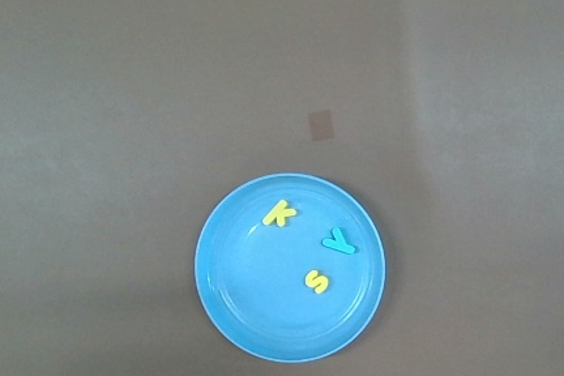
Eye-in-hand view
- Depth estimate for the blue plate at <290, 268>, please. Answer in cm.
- 54.2 centimeters or so.
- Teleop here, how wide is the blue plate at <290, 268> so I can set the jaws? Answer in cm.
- Looks like 19.8 centimeters.
